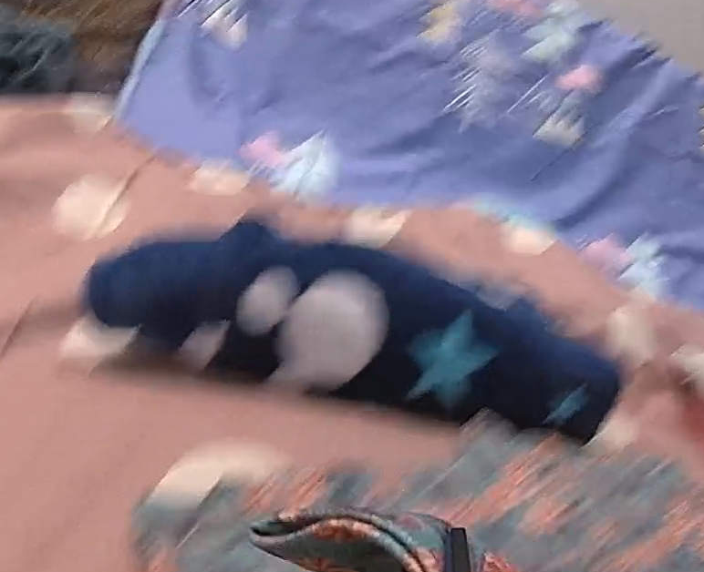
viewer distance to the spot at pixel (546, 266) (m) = 0.602
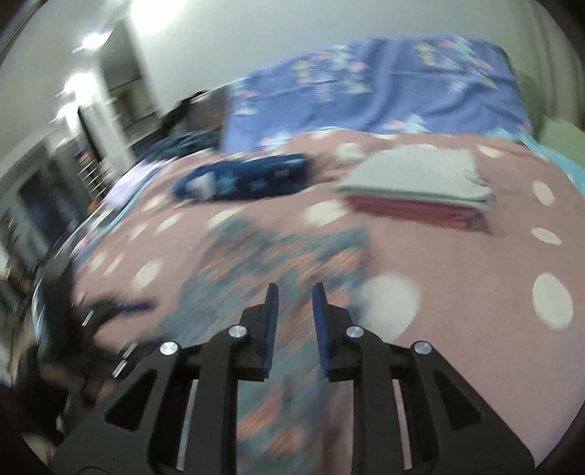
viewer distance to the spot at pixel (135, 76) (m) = 2.411
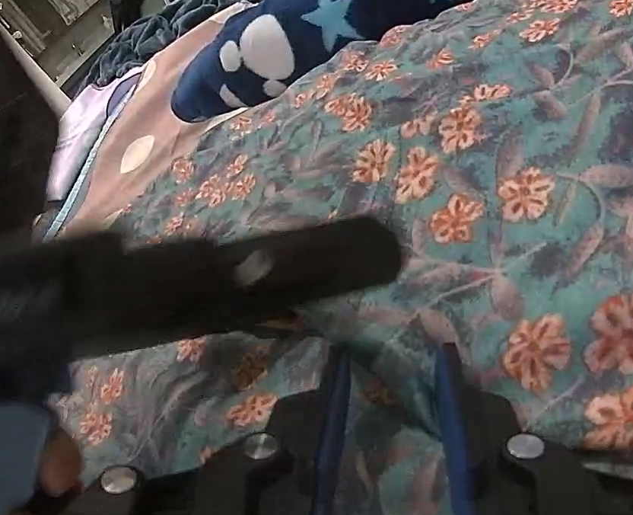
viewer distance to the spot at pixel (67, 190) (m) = 0.752
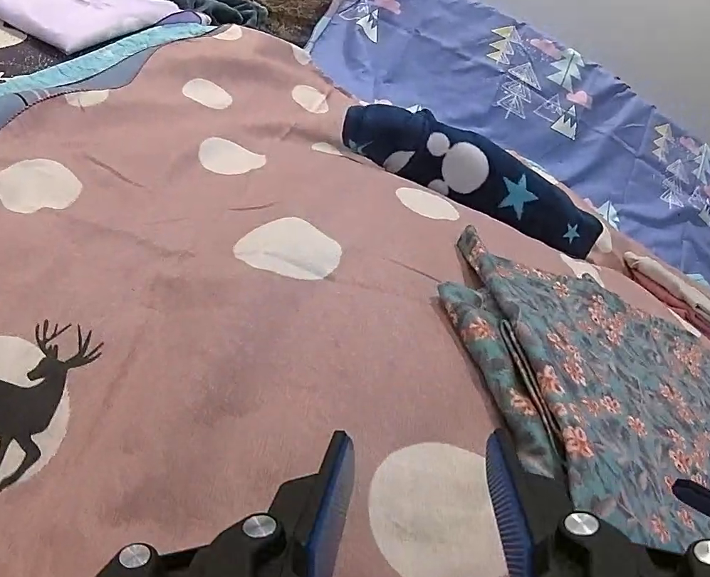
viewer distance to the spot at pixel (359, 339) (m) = 0.224
